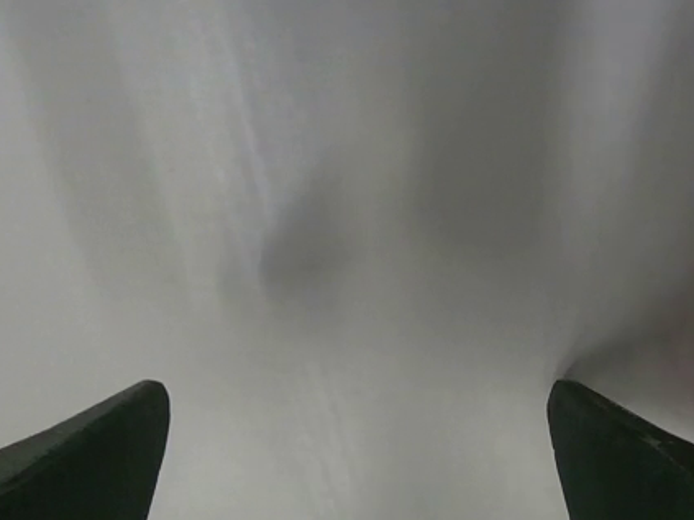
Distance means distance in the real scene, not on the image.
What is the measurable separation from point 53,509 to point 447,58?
0.324 feet

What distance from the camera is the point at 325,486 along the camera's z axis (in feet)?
0.64

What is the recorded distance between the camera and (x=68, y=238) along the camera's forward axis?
173 mm

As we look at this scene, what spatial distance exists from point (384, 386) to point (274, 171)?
0.06 metres

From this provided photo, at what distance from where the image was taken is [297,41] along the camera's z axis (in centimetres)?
12.6

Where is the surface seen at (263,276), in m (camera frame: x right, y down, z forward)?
(-0.020, 0.004, 0.158)

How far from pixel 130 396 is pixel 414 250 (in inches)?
2.62

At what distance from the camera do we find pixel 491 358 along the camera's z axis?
0.15 metres

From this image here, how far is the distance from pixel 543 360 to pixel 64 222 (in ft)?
0.41

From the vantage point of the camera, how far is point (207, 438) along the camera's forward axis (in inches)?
7.90

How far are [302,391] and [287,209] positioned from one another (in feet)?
0.18

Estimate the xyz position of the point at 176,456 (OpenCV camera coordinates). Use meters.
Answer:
(-0.057, 0.066, 0.211)

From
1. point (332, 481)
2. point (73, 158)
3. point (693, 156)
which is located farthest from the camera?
point (332, 481)

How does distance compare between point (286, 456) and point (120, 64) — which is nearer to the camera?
point (120, 64)

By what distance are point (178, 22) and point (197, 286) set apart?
0.212 ft

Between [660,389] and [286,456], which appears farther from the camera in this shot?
[286,456]

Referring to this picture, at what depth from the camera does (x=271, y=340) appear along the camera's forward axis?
169 mm

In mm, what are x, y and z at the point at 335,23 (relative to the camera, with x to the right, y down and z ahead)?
(-2, -43, 121)

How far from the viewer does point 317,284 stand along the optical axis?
154 mm

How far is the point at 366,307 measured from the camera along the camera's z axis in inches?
6.01

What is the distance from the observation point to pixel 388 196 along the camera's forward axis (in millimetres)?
136

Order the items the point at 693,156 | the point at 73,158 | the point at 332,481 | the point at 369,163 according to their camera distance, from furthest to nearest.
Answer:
the point at 332,481 → the point at 73,158 → the point at 369,163 → the point at 693,156

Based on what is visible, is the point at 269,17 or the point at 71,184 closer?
the point at 269,17
